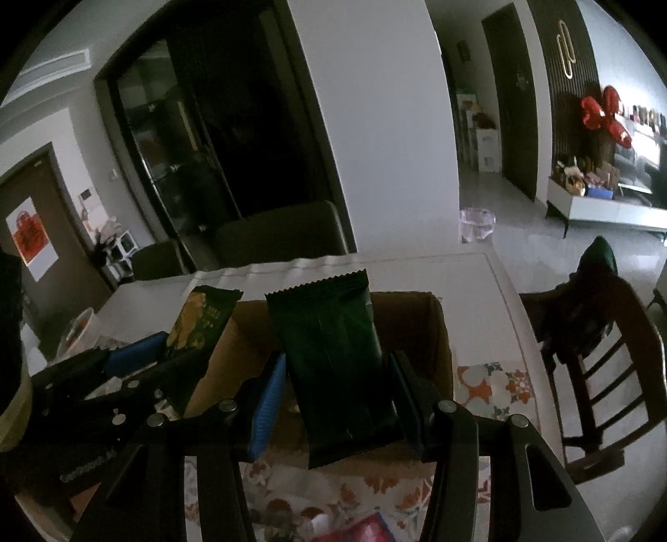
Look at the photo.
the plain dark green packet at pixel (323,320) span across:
4.2 centimeters.
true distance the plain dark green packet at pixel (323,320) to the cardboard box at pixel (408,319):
14.8 centimeters.
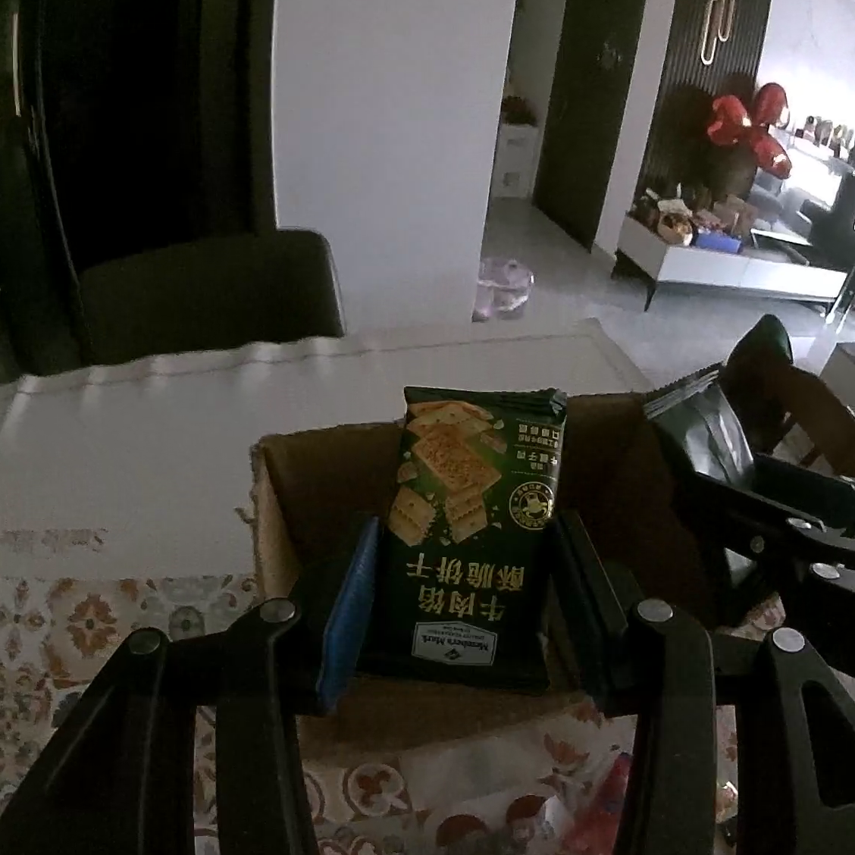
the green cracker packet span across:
4.0 centimeters.
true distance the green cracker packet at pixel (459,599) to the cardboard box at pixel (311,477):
14.5 centimeters.
